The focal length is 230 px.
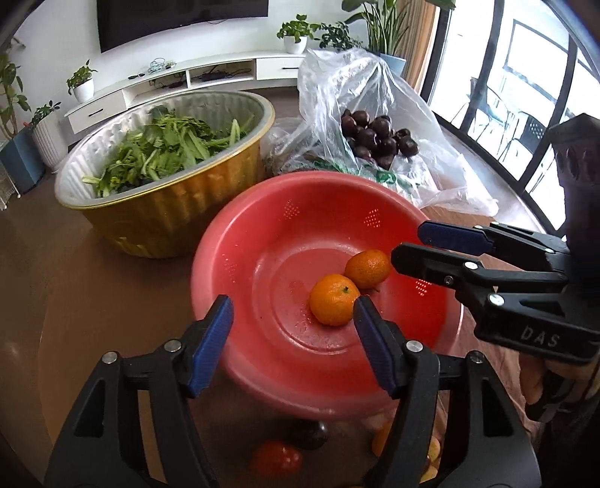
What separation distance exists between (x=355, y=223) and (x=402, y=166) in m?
0.114

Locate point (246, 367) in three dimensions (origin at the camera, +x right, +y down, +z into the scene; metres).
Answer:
(-0.025, 0.067, 0.109)

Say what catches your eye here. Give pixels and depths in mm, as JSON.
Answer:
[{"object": "red bowl", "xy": [263, 225], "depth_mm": 197}]

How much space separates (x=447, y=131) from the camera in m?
1.805

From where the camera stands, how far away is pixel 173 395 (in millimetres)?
49

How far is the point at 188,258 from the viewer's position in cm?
20.9

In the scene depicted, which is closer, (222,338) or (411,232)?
(222,338)

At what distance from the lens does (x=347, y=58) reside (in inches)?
8.60

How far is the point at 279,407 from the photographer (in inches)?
3.76

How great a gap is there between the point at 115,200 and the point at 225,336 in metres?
0.107

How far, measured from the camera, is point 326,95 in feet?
0.711

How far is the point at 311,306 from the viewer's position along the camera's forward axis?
168mm

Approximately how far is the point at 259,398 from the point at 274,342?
0.209 ft

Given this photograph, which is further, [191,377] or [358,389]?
[358,389]

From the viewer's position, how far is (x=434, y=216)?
0.891ft

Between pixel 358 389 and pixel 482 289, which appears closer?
pixel 482 289

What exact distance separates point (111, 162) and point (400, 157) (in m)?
0.381

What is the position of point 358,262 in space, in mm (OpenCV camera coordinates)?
(53, 17, 183)
